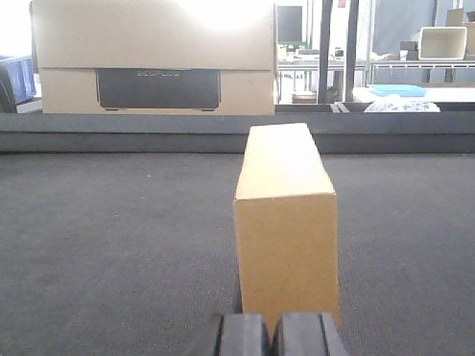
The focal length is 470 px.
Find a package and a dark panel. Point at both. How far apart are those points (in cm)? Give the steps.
Package: pixel (285, 225), depth ≈ 24.9 cm
Dark panel: pixel (159, 89), depth ≈ 96.2 cm
Gap across the image ≈ 33.8 cm
Depth gap = 96.2 − 24.9 = 71.3 cm
Straight-line distance = √(gap across the image² + depth gap²) = √(33.8² + 71.3²) = 78.9 cm
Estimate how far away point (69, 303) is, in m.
0.436
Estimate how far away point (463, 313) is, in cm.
41.4
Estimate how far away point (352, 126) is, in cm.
96.1
